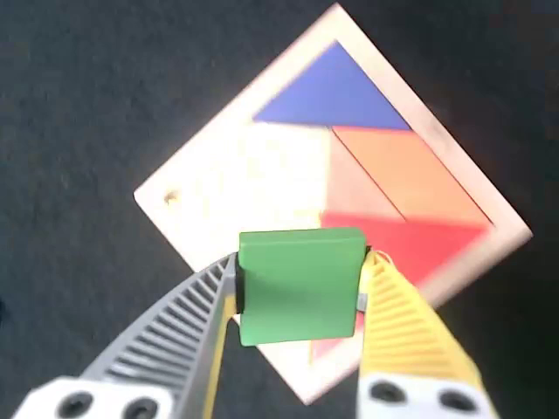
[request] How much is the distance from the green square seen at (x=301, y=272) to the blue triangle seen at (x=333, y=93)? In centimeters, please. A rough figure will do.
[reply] About 8 cm
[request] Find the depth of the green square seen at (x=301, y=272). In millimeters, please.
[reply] About 119 mm
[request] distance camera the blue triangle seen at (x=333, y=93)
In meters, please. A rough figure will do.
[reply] About 0.16 m
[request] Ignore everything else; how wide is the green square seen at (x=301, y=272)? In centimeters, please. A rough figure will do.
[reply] About 3 cm
